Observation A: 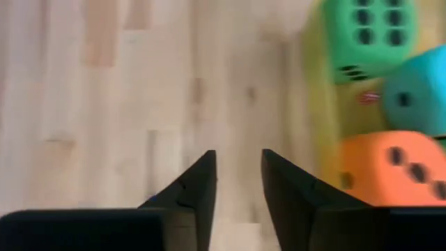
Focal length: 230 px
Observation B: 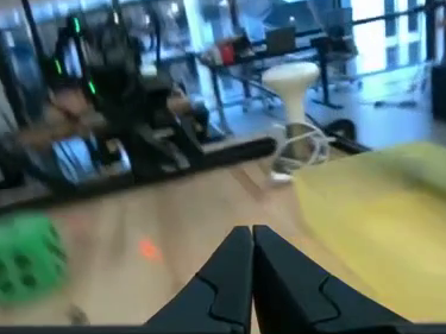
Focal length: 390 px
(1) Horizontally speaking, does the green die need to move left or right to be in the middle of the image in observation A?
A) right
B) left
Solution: B)
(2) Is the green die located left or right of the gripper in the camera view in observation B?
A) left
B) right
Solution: A)
